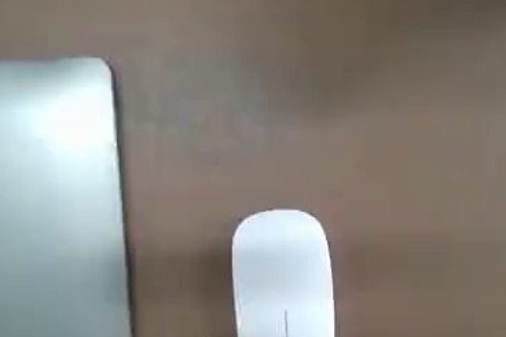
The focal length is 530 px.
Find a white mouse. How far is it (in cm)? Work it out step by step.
Position in the image: (282, 275)
Opposite edges: (235, 303), (333, 297)
Span in pixels = √((333 − 235)² + (303 − 297)²) = 98 px
Physical span ≈ 5.9 cm
Depth = focal length × physical span ÷ span in pixels = 530 × 5.9 ÷ 98 = 31.9 cm
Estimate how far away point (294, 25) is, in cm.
31.0
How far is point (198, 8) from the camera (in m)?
0.307
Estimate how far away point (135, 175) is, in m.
0.318
